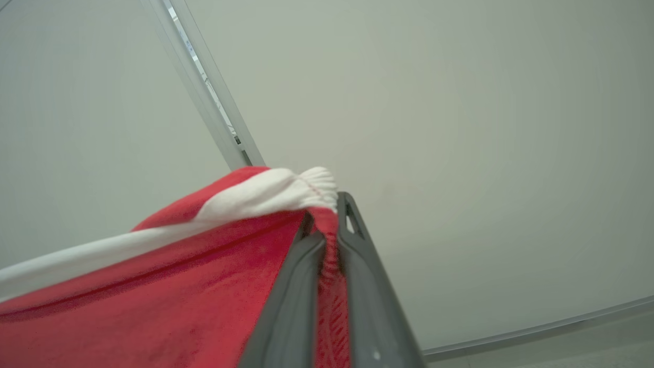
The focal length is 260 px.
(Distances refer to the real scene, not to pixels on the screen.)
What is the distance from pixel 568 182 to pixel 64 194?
1.164m

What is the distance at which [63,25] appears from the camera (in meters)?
0.509

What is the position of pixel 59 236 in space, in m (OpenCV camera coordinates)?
(-0.736, 0.146, 0.674)

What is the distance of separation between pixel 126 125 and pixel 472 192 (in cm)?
76.3

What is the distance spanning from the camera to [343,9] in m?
0.468

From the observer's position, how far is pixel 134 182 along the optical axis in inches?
23.65

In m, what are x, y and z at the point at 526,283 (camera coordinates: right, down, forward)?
(0.443, 0.220, 0.575)

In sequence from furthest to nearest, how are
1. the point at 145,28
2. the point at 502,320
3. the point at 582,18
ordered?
the point at 502,320, the point at 145,28, the point at 582,18

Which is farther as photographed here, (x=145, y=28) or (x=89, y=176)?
(x=89, y=176)

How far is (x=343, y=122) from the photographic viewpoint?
525 mm

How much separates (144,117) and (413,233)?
64.1cm

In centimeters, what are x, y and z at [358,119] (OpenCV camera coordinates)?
(6.2, -12.9, 52.1)

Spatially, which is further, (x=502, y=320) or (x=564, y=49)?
(x=502, y=320)

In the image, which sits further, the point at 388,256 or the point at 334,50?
the point at 388,256

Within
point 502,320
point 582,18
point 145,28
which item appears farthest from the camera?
point 502,320

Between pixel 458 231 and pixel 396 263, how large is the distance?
15.1 cm

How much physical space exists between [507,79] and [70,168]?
991mm

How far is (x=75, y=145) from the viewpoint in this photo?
0.591m

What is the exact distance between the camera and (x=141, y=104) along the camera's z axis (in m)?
0.546

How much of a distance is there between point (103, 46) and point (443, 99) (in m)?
0.707

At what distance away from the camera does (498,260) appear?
568mm

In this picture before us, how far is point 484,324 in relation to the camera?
614 millimetres

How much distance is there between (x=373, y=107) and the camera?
51.2 centimetres
